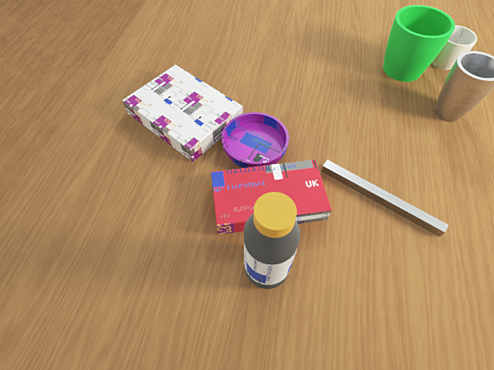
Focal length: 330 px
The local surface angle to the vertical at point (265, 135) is 90 deg.
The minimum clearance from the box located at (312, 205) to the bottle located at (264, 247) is 0.7 inches.
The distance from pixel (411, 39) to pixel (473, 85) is 3.8 inches.
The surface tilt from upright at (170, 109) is 90 deg.
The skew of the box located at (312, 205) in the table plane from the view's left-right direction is 8 deg.
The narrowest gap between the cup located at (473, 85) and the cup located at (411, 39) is 1.4 inches.
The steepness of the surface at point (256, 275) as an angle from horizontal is 90 deg.
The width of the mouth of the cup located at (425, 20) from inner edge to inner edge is 2.6 inches.
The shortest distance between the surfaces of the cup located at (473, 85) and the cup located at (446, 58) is 2.3 inches.
